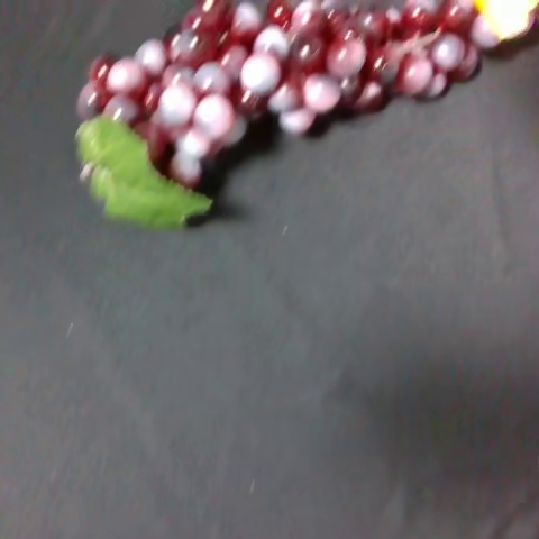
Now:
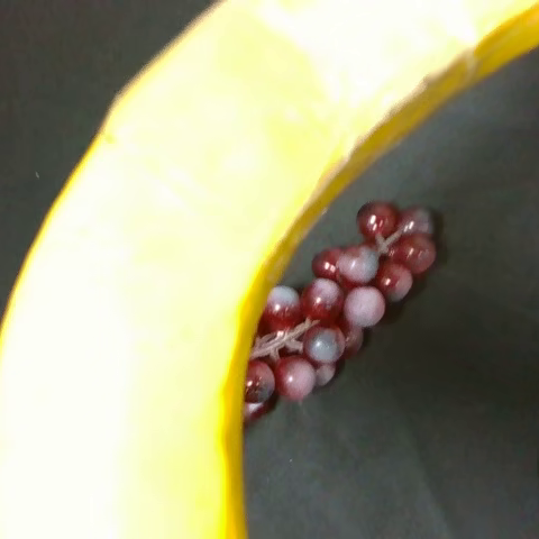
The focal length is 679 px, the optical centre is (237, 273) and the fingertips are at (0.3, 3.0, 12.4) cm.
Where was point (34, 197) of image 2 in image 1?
out of view
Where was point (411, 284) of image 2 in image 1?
[529, 26]
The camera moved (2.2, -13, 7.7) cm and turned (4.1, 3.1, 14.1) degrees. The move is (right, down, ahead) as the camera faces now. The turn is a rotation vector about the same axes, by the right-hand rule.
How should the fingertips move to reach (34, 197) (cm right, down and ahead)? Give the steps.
Same point in image 1: out of view, so can't triangulate
Depth ≈ 32.1 cm
Right of the camera = (x - centre x) * depth / focal length = (34 - 237) * 32.1 / 679 = -9.6 cm
Down from the camera = (y - centre y) * depth / focal length = (197 - 273) * 32.1 / 679 = -3.6 cm
Offset = (right, down, depth) - fingertips = (-9.6, -3.6, 32.1) - (0.3, 3.0, 12.4) = (-9.9, -6.6, 19.7) cm
If I closed now, would that point be between the fingertips? no
